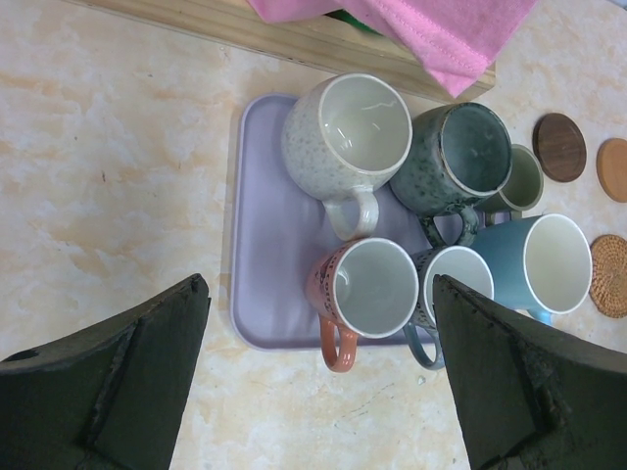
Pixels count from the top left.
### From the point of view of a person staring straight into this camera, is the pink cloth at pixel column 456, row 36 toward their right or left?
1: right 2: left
2

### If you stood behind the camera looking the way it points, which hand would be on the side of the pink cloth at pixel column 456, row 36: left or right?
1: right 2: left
1

